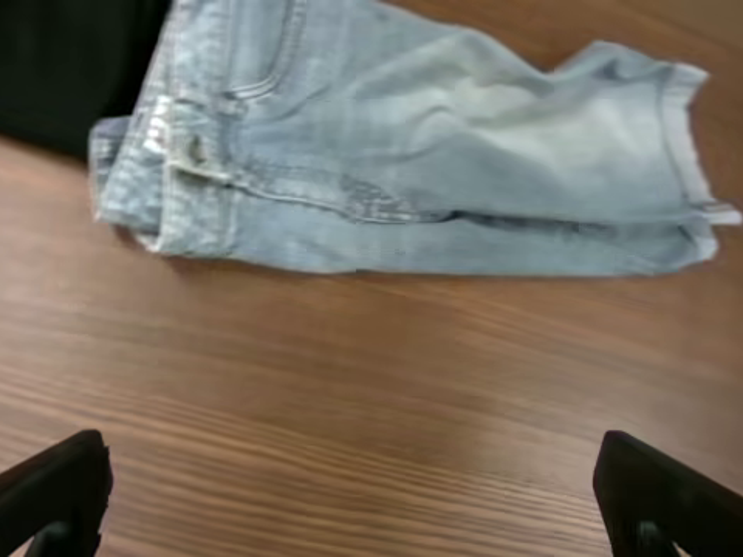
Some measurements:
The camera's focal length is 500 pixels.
- Going by the picture, should the black garment at (27, 67) be shifted left or right to make it less off-centre? Format: JSON
- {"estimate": "right"}
- A crop window starts centred on the image; to move it farther from the black garment at (27, 67), should it slide right or left? Format: JSON
- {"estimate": "right"}
